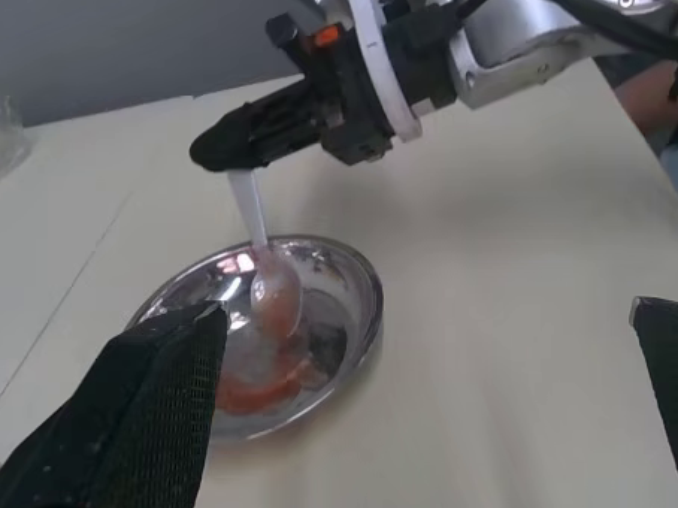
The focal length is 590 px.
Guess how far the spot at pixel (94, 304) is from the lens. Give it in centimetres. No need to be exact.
39 centimetres
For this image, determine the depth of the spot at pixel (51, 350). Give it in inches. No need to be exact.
14 inches
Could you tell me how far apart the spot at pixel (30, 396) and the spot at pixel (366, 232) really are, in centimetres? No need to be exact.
21 centimetres
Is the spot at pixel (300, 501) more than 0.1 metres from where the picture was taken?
yes
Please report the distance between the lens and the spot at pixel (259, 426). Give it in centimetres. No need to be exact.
25 centimetres
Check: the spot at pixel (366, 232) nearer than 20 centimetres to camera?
no
